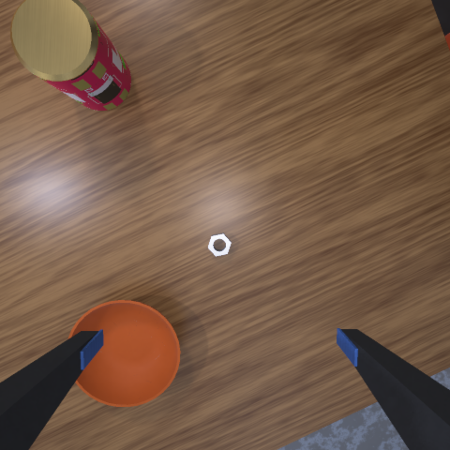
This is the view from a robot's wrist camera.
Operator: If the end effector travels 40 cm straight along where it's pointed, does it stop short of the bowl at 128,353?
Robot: no
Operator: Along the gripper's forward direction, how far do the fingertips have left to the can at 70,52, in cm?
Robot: 16.8 cm
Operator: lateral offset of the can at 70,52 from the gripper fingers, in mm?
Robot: 129 mm left
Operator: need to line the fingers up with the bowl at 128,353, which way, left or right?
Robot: left
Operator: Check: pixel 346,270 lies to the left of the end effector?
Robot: no
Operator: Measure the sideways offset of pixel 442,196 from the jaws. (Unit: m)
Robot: 0.288 m right
